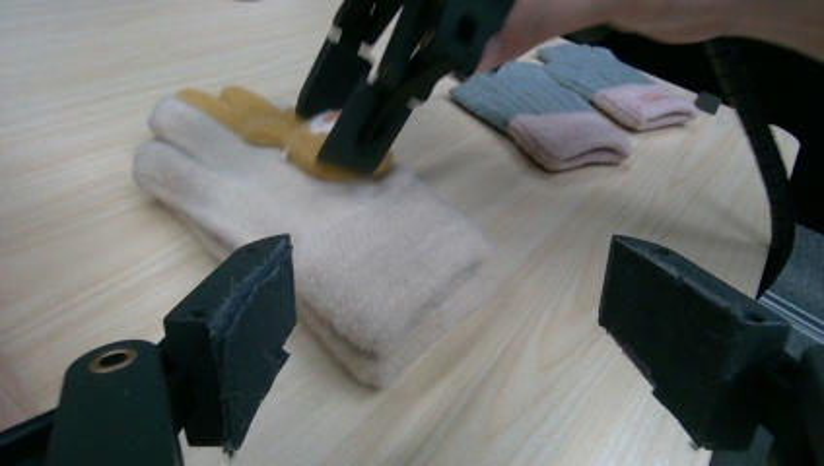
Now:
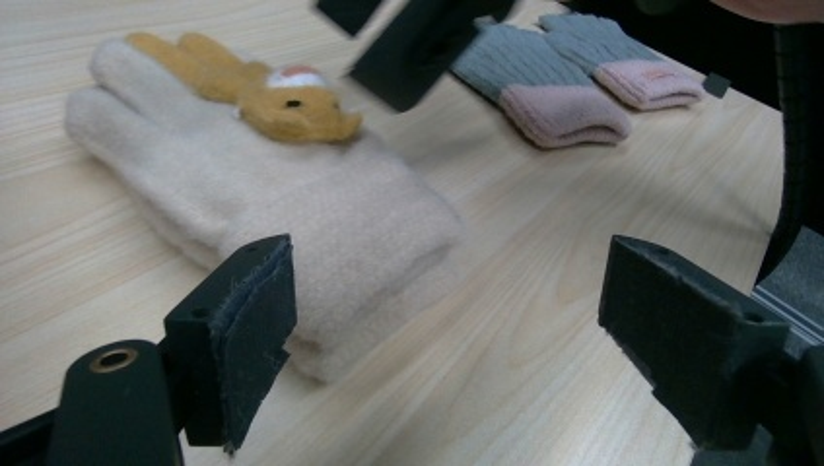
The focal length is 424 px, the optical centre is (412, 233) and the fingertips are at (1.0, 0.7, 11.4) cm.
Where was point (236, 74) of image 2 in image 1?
[277, 120]
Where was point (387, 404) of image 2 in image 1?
[435, 406]
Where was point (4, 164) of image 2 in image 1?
[82, 210]
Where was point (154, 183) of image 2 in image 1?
[221, 221]
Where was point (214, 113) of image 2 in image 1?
[264, 157]
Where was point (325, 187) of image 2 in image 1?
[368, 216]
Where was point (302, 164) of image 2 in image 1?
[346, 197]
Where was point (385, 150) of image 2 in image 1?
[415, 181]
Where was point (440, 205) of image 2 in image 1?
[470, 227]
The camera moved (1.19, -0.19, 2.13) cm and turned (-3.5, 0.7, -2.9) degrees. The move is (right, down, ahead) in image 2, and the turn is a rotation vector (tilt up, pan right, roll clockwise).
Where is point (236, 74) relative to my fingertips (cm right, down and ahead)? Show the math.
In image 1: (277, 120)
Lens distortion: small
Corrected for the turn = (277, 120) rotated by (3.5, -0.7, 2.9) degrees = (275, 84)
Shift in x = 275 - 236 = 39 px
Pixels from centre = 275 - 412 = -137 px
Depth = (focal length · move right - pixels from centre · move ahead) / shift = (424 · 1.19 - (-137) · 2.13) / 39 = (504.56 - (-291.81)) / 39 = 796.37 / 39 = 20.4 cm
Right of the camera = (x - centre x) · depth / focal length = (236 - 412) · 20.4 / 424 = -8.5 cm
Down from the camera = (y - centre y) · depth / focal length = (74 - 233) · 20.4 / 424 = -7.6 cm
Offset = (right, down, depth) - fingertips = (-8.5, -7.6, 20.4) - (1.0, 0.7, 11.4) = (-9.5, -8.3, 9.0) cm
Is that point where the fingertips would close? no
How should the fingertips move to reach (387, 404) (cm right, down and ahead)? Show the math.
In image 1: (435, 406)
Lens distortion: small
Corrected for the turn = (435, 406) rotated by (3.5, -0.7, 2.9) degrees = (421, 377)
Shift in x = 421 - 387 = 34 px
Pixels from centre = 421 - 412 = 9 px
Depth = (focal length · move right - pixels from centre · move ahead) / shift = (424 · 1.19 - 9 · 2.13) / 34 = (504.56 - 19.17) / 34 = 485.39 / 34 = 14.3 cm
Right of the camera = (x - centre x) · depth / focal length = (387 - 412) · 14.3 / 424 = -0.8 cm
Down from the camera = (y - centre y) · depth / focal length = (404 - 233) · 14.3 / 424 = 5.8 cm
Offset = (right, down, depth) - fingertips = (-0.8, 5.8, 14.3) - (1.0, 0.7, 11.4) = (-1.8, 5.1, 2.9) cm
Is that point where the fingertips would close? no
